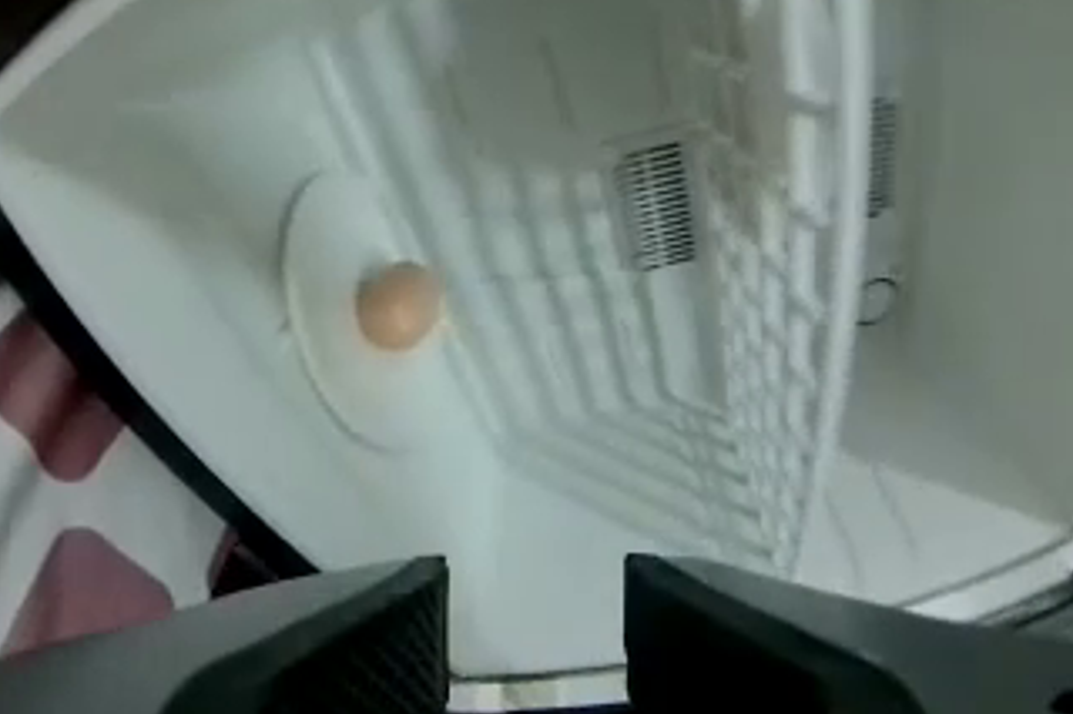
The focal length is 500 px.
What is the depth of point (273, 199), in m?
0.21
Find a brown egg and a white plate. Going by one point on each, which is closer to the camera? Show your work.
Brown egg: at (397, 310), depth ~ 25.8 cm
White plate: at (320, 350), depth ~ 22.5 cm
Compare the depths: 22.5 < 25.8
Answer: white plate
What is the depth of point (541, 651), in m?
0.29
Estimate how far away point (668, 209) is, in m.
0.32
